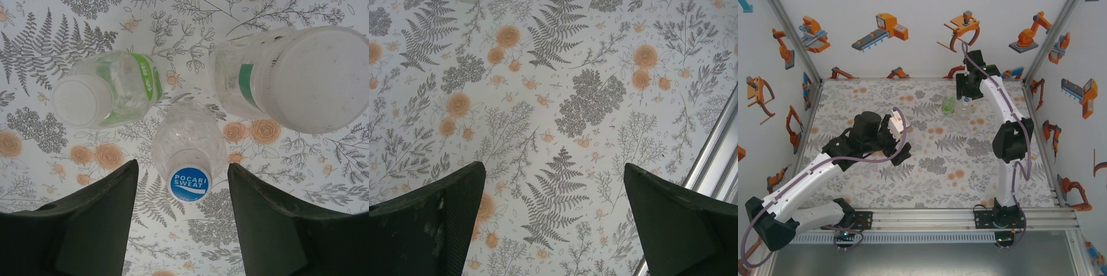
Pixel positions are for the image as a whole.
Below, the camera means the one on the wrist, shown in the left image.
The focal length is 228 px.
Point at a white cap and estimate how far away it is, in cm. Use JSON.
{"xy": [80, 100], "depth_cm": 13.2}
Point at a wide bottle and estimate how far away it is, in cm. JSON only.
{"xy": [242, 75], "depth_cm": 12.9}
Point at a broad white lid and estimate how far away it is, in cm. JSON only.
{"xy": [320, 77], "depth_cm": 8.0}
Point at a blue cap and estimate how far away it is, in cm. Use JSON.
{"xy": [189, 183], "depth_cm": 14.0}
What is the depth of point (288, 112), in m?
0.09
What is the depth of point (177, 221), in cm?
34.9
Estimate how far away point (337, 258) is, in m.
0.05
